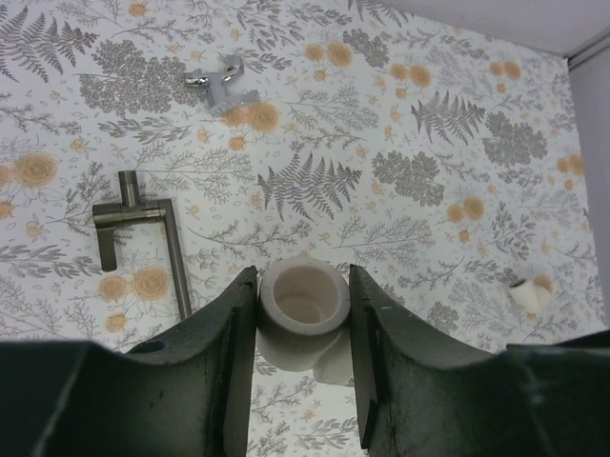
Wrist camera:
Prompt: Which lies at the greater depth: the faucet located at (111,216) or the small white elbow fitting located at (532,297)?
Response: small white elbow fitting

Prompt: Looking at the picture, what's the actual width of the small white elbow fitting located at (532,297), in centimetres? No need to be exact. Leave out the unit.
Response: 4

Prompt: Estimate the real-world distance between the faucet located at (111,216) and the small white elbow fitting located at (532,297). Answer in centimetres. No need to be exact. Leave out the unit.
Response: 59

